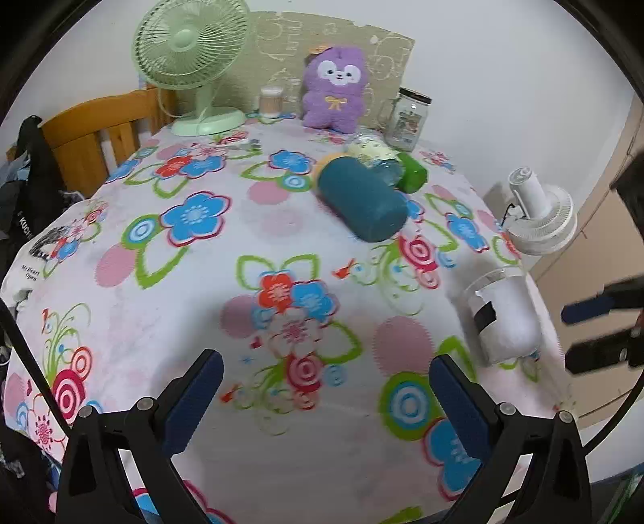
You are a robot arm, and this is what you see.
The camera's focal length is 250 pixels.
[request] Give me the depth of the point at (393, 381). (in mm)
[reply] Close to 176 millimeters.
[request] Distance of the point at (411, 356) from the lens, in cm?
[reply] 19.2 centimeters.
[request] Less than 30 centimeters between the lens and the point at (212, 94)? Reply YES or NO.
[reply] NO
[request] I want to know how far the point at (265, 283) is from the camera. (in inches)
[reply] It's 8.3 inches away.
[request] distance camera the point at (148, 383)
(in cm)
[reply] I'd estimate 13.8 centimeters.
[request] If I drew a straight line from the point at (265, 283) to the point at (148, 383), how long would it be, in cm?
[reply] roughly 13.1 centimeters
